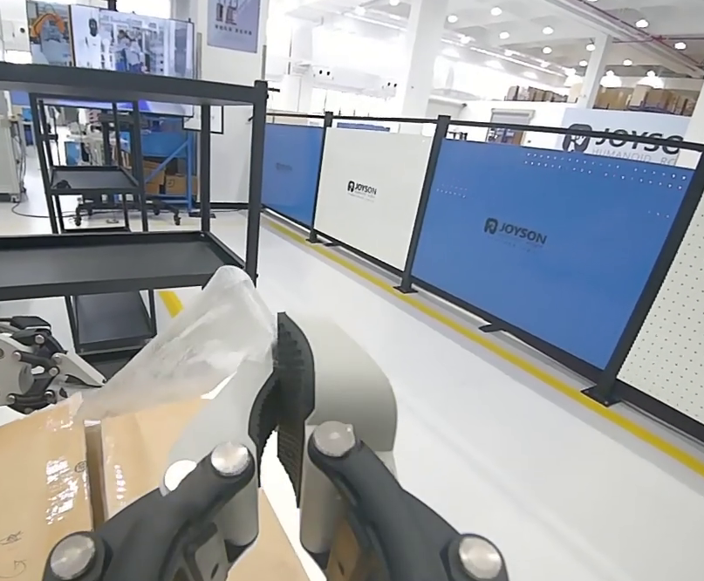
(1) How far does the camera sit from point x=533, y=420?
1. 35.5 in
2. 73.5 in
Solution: 2
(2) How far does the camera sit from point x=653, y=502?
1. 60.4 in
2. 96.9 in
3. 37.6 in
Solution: 1
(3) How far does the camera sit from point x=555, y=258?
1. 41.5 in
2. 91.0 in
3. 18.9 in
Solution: 2
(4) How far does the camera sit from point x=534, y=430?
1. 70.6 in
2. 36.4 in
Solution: 1
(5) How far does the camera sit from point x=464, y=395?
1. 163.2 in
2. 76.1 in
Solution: 2
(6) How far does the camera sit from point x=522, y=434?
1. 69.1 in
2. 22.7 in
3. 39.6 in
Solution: 1
